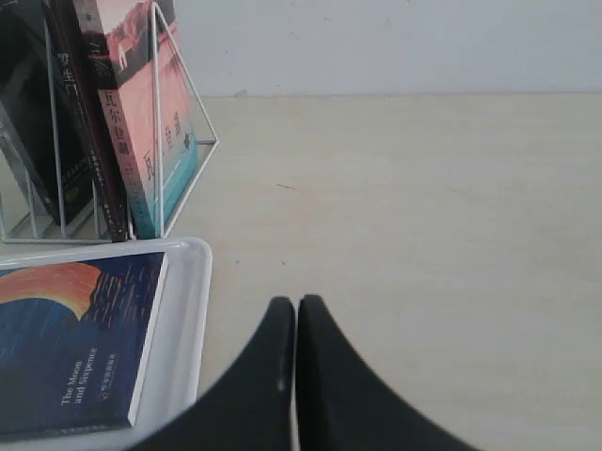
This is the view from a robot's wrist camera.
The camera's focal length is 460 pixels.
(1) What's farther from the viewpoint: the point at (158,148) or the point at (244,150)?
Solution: The point at (244,150).
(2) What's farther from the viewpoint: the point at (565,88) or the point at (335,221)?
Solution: The point at (565,88).
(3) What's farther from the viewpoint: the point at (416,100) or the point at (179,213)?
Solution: The point at (416,100).
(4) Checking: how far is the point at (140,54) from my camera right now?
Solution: About 37.8 cm.
